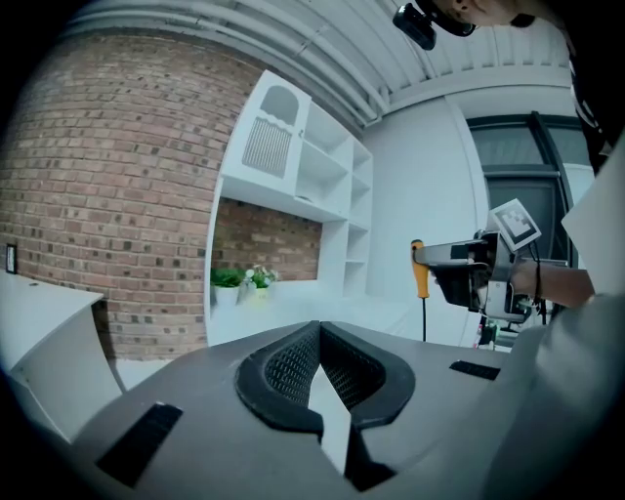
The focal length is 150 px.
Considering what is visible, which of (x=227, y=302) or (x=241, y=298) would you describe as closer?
(x=227, y=302)

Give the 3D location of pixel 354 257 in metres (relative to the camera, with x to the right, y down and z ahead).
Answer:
(0.300, 0.068, 1.140)

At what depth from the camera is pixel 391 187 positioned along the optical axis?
124.2 cm

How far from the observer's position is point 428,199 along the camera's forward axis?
99.8 centimetres

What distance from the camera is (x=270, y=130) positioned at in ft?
1.681

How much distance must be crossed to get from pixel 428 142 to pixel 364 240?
1130mm

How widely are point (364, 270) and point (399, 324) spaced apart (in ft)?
1.540

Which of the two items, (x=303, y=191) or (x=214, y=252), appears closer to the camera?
(x=214, y=252)

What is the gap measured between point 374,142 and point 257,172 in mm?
1565

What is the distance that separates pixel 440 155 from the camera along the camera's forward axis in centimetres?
90.9

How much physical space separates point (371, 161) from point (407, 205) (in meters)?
0.485

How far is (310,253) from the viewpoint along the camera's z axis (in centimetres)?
109.9

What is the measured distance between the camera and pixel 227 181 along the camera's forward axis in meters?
0.467

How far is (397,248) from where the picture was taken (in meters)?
1.155

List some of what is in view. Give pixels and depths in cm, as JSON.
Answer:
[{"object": "screwdriver", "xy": [419, 281], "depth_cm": 20.1}]

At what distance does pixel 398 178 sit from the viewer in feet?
3.905

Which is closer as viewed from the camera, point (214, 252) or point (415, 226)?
point (214, 252)

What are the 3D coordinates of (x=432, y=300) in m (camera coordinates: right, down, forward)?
(0.864, 0.385, 0.901)
